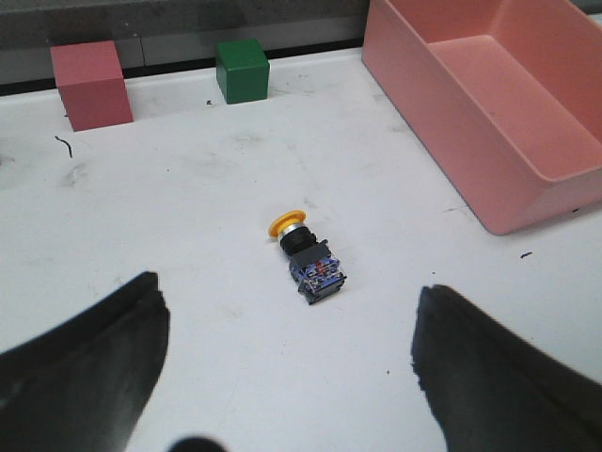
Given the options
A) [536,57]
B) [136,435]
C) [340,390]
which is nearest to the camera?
[136,435]

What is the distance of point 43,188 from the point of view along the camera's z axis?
42.9cm

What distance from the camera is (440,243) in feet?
1.472

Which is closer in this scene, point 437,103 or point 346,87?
point 437,103

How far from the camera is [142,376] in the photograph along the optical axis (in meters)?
0.097

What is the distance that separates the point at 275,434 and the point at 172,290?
0.139 metres

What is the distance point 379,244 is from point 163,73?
0.321m

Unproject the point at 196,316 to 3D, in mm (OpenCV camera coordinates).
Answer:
(-86, 91, 376)

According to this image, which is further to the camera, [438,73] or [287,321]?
[438,73]

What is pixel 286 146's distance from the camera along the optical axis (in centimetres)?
49.8

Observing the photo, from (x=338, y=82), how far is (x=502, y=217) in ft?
0.834

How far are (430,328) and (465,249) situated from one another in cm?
37.3

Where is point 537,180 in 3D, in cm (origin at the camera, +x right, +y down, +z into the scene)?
(19.4, -2.0, 38.3)

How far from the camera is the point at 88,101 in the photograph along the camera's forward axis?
448 millimetres

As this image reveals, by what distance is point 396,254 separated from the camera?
0.436 meters

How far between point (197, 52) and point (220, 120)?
96 mm

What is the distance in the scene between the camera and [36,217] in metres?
0.410

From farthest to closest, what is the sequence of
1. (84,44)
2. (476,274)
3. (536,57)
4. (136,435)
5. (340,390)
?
(536,57) → (84,44) → (476,274) → (340,390) → (136,435)

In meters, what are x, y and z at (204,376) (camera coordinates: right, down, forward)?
(-0.073, 0.129, 0.350)

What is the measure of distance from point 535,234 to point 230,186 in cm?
31.0

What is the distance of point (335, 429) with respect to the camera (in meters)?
0.340

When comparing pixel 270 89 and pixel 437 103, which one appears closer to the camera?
pixel 437 103

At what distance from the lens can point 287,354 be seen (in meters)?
0.368
